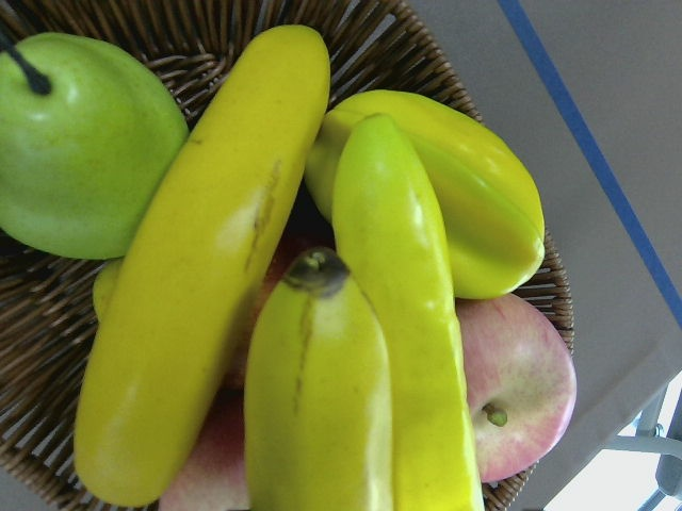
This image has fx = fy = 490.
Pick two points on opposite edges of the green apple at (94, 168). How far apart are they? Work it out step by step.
Real size ≈ 7.2 cm
Endpoints: (94, 39), (94, 258)
Apparent size = 258 - 39 = 219 px
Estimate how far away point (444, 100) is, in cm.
21.8
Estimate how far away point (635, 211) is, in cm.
28.9
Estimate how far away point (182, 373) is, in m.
0.144
